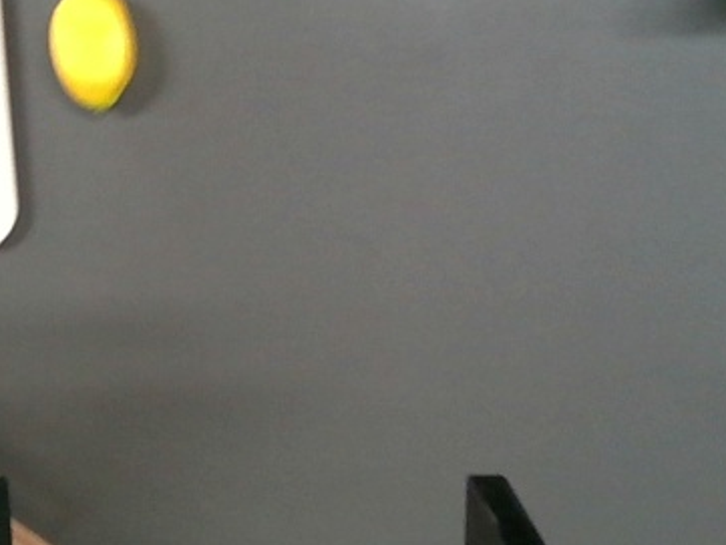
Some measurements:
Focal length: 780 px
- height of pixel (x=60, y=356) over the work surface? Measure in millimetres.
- 0 millimetres
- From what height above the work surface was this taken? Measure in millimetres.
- 582 millimetres
